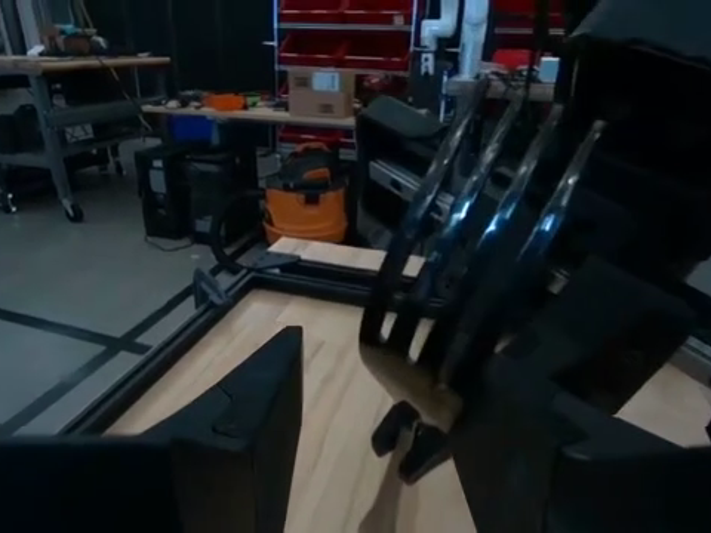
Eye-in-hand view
deeper of the point at (73, 332) and the point at (314, 356) ... the point at (73, 332)
depth reading for the point at (119, 160) ... 14 feet
the point at (212, 65) range from camera ... 14 feet
distance between the point at (212, 65) and the point at (322, 58) ... 3 feet
more remote of the point at (322, 58) and the point at (48, 299) ... the point at (322, 58)
the point at (314, 356) to the point at (48, 299) dist ... 7 feet
